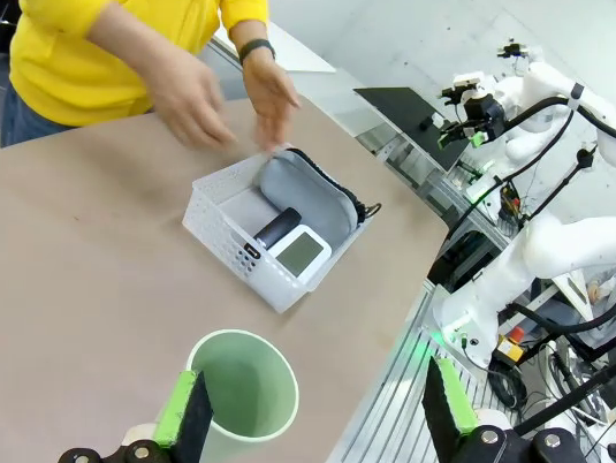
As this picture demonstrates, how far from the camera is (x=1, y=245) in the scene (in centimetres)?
39.0

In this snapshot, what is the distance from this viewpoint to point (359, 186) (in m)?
0.988

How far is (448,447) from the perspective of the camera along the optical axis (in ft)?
0.331

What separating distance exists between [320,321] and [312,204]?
0.669 feet

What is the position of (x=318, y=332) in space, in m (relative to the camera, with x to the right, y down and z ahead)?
(0.016, 0.144, 0.589)

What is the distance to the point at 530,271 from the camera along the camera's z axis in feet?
2.806

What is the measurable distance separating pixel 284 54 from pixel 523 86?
0.893m

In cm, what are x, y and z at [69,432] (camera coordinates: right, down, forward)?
(-22.0, 18.6, 31.1)

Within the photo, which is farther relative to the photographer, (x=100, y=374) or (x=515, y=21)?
(x=515, y=21)

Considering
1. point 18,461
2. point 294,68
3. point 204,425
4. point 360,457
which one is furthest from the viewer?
point 294,68

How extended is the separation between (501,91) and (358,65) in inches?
109.84

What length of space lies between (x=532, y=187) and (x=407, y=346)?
2580 millimetres

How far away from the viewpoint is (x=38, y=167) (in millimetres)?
494

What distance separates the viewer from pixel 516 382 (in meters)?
1.008

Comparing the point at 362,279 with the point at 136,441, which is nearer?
the point at 136,441

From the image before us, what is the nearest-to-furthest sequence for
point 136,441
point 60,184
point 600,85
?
point 136,441
point 60,184
point 600,85

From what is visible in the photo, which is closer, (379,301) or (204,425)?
(204,425)

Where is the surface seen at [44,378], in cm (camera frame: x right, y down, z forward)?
(-25.4, 14.1, 33.0)

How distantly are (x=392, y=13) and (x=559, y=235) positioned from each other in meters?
2.970

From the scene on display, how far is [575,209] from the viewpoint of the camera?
2.851 metres

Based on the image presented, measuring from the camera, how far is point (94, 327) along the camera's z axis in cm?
40.1

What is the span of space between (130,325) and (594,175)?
3376 mm

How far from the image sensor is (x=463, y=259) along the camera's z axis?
2.438 meters
